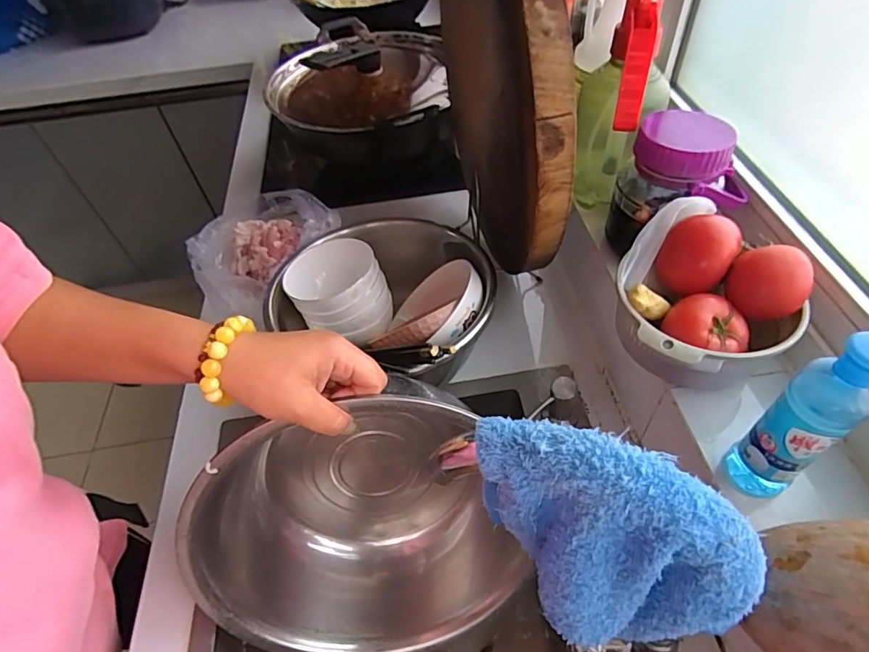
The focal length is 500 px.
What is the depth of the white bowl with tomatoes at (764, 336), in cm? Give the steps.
Edges: (638, 235), (767, 367)
True size: about 17.6 cm
Size in the image = sqrt((767 - 638)^2 + (367 - 235)^2) = 185 px
Depth = focal length * true size / size in the image = 500 * 17.6 / 185 = 47.6 cm
